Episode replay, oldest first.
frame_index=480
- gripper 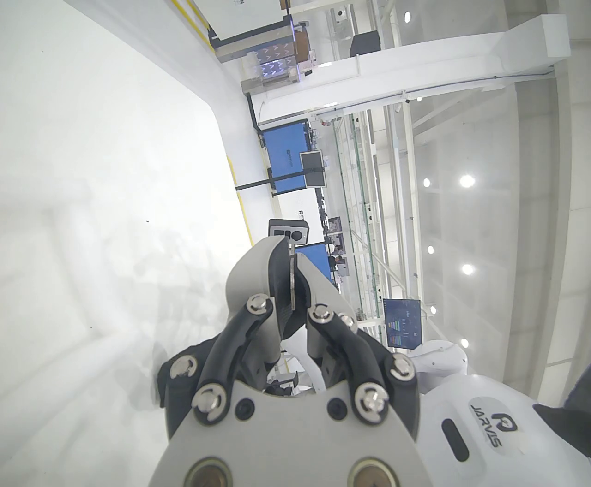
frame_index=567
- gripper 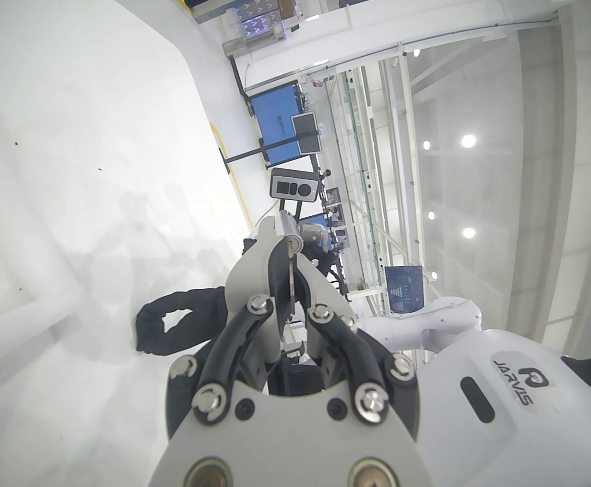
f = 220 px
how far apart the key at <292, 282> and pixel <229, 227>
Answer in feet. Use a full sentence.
The actual distance between the key at <292, 282> and pixel <229, 227> is close to 1.6 feet.
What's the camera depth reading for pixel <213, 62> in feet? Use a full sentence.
The camera sees pixel <213, 62> at a depth of 9.5 feet.
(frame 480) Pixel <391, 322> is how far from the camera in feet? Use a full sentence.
In camera coordinates, pixel <391, 322> has a depth of 12.9 feet.
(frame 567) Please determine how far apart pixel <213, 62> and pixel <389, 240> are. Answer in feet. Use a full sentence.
The segment joining pixel <213, 62> and pixel <389, 240> has a length of 16.9 feet.
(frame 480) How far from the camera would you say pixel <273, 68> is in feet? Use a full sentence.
Pixel <273, 68> has a depth from the camera of 11.7 feet.
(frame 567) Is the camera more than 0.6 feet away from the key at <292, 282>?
no
